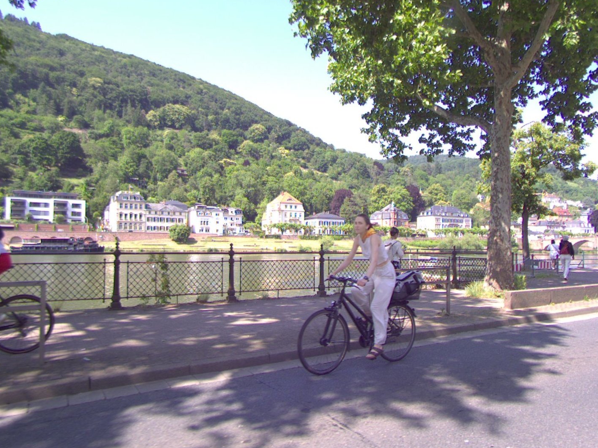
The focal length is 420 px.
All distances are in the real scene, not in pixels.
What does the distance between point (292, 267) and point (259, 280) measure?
961 millimetres

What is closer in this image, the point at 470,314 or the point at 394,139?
the point at 470,314

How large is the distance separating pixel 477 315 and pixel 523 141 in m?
16.6

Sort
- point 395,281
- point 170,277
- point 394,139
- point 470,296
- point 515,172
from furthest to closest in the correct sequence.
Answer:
point 515,172 > point 394,139 > point 470,296 > point 170,277 > point 395,281

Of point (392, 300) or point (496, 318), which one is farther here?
point (496, 318)

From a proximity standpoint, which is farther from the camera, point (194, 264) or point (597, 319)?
point (194, 264)

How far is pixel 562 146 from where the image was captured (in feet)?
64.2

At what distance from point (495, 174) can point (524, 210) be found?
1224 centimetres

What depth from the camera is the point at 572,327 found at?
7.09 m

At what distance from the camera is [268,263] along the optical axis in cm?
1010

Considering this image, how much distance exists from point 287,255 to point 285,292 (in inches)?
40.7

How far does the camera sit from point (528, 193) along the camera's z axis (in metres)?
20.9

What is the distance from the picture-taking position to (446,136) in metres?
16.8

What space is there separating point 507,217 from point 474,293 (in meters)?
2.61

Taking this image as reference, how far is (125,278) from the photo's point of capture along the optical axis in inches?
329

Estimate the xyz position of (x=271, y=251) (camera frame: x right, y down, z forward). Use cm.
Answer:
(-68, 66, 1019)

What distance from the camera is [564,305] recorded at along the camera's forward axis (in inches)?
354

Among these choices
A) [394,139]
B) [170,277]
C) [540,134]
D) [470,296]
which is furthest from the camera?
[540,134]

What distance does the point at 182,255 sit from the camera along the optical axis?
9.16 metres

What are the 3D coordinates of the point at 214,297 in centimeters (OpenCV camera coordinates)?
(-179, 149, 871)

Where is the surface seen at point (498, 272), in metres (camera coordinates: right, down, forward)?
(5.19, 1.23, 11.05)

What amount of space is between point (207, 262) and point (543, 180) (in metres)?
20.2

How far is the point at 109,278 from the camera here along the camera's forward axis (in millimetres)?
8260
